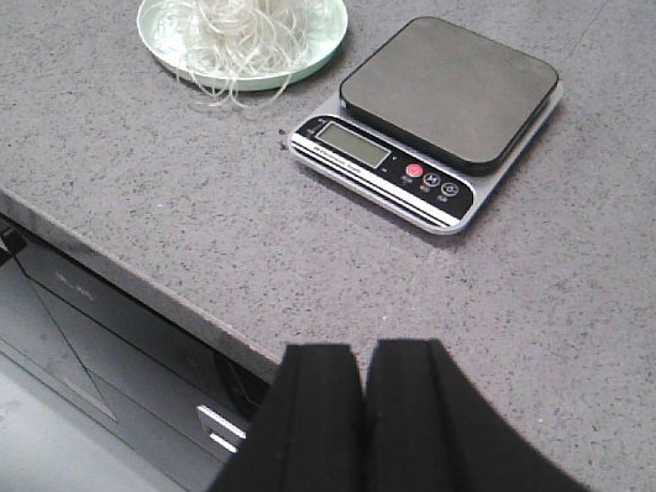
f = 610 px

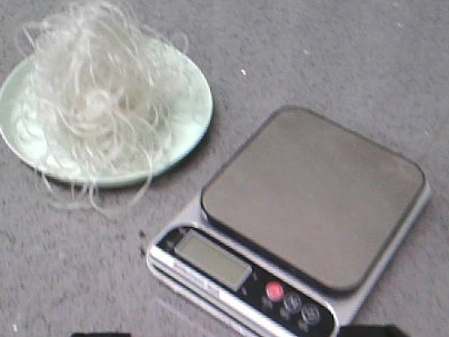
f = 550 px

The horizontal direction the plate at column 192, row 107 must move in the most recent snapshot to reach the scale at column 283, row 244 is right.
